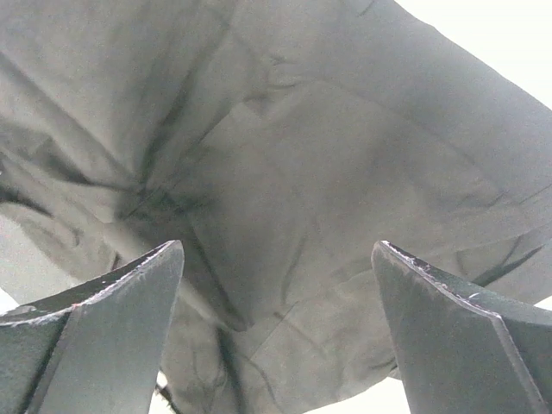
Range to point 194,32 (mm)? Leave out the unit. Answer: 301
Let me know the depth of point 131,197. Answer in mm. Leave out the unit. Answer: 373
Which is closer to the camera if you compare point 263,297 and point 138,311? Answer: point 138,311
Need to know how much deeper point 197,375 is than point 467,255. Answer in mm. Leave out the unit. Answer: 103
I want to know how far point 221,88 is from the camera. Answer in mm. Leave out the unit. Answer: 299
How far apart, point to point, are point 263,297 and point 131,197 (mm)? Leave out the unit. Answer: 180
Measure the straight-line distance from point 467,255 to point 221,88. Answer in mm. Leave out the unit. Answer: 246
